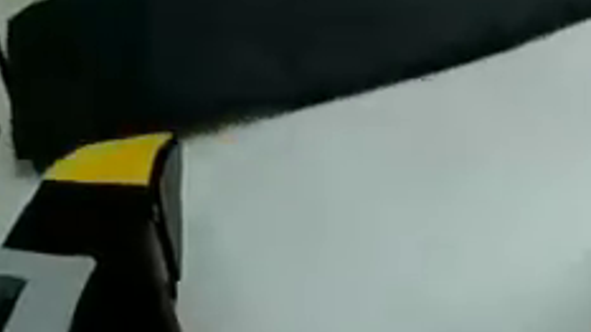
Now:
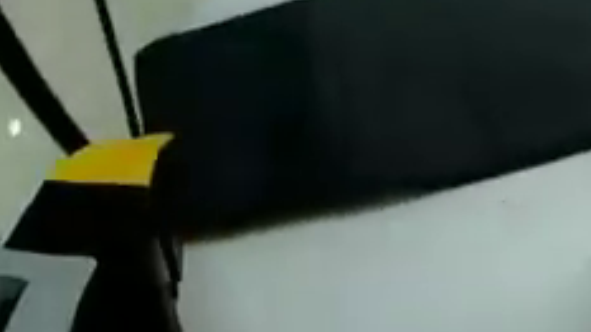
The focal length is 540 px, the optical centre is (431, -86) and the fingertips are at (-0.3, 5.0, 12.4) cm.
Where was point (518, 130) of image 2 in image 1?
[345, 66]
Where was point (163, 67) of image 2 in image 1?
[30, 27]
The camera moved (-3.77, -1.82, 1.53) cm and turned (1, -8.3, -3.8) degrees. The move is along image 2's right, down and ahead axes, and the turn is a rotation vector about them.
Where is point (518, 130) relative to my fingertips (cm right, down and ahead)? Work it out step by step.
Same point in image 1: (345, 66)
Lens distortion: too large to triangulate
Depth by eye ≈ 16.8 cm
Right of the camera ≈ 2.9 cm
Down from the camera ≈ 7.2 cm
Offset = (right, down, depth) - fingertips = (2.9, 7.2, 16.8) - (-0.3, 5.0, 12.4) = (3.2, 2.2, 4.4) cm
Is that point where the fingertips would close? no
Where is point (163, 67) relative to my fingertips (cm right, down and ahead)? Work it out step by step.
Same point in image 1: (30, 27)
Lens distortion: large, but it mostly cancels out here
Without the rotation = (30, 27) rotated by (-1, 8.3, 3.8) degrees = (133, 4)
Disparity in y = 4 - 67 = -63 px
Pixels from centre = 4 - (-86) = 90 px
Depth = (focal length × move down - pixels from centre × move ahead) / disparity = (540 × (-1.82) - 90 × 1.53) / (-63) = (-982.8 - 137.7) / (-63) = -1120.5 / (-63) = 17.8 cm
Right of the camera ≈ -10.0 cm
Down from the camera ≈ 5.7 cm
Offset = (right, down, depth) - fingertips = (-10.0, 5.7, 17.8) - (-0.3, 5.0, 12.4) = (-9.7, 0.7, 5.4) cm
Is that point where the fingertips would close? no
